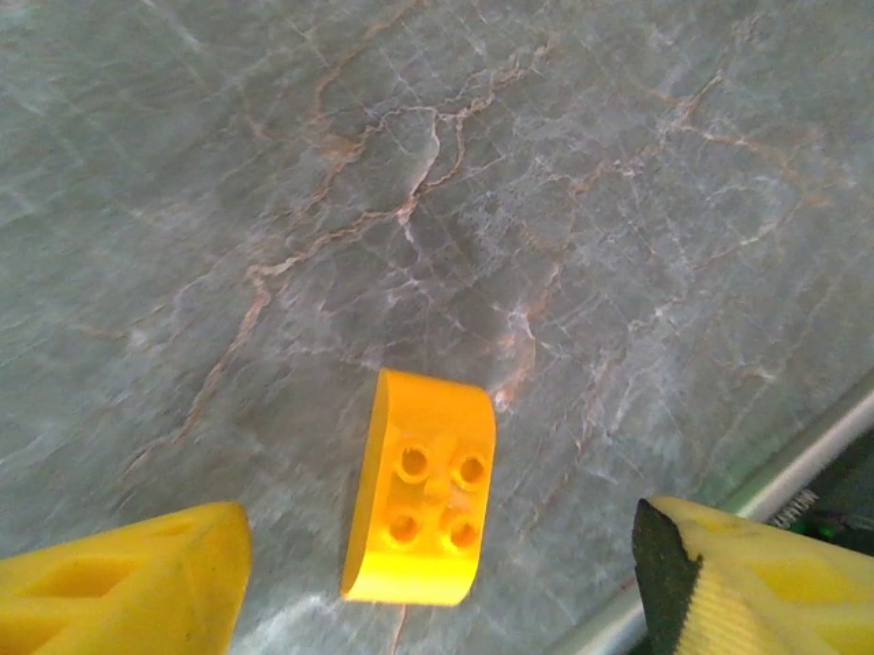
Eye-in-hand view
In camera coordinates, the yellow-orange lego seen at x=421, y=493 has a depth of 14 cm.
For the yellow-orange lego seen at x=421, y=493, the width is 3 cm.
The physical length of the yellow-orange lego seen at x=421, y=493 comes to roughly 6 cm.
